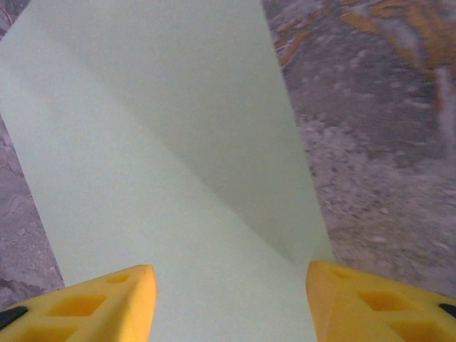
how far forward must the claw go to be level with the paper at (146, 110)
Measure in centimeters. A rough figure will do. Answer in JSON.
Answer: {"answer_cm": 5}
